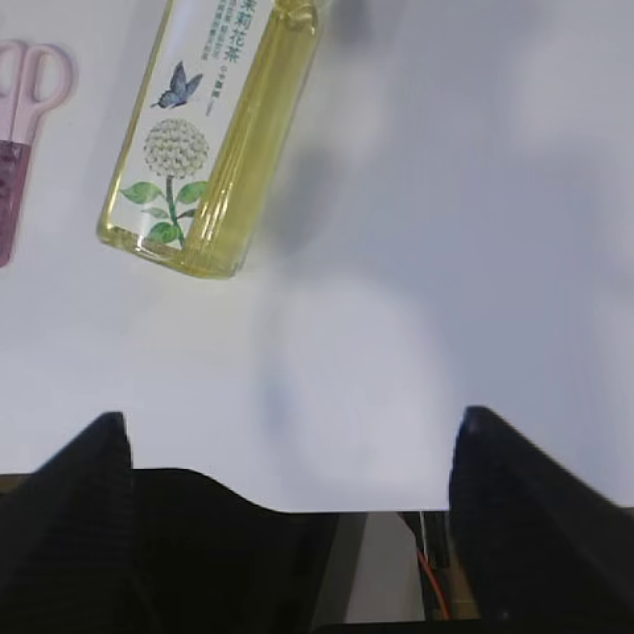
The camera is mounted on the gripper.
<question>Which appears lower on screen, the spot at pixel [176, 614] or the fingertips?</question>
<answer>the spot at pixel [176, 614]</answer>
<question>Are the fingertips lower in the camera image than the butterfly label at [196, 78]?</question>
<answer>yes</answer>
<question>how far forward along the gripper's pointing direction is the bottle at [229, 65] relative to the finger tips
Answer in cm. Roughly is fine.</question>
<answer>19 centimetres</answer>
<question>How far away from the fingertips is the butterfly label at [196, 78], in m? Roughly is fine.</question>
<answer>0.19 metres</answer>
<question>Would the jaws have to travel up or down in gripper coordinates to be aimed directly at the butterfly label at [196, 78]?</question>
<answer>up</answer>
